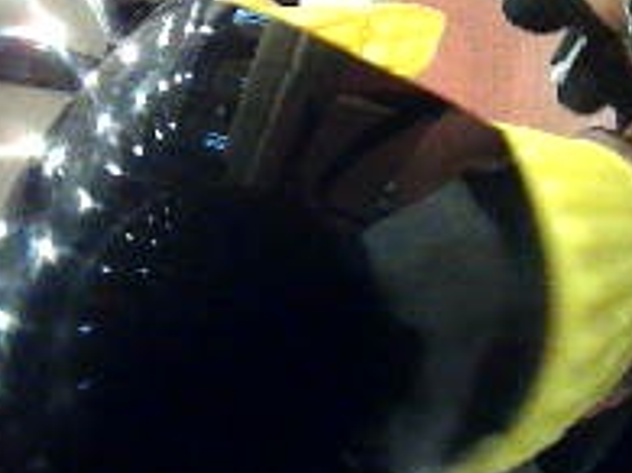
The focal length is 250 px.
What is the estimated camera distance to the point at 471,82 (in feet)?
0.873

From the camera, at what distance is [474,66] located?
0.823ft

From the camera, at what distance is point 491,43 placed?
0.206 metres

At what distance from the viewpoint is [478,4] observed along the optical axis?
203 mm

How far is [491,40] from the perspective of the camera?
0.672 feet
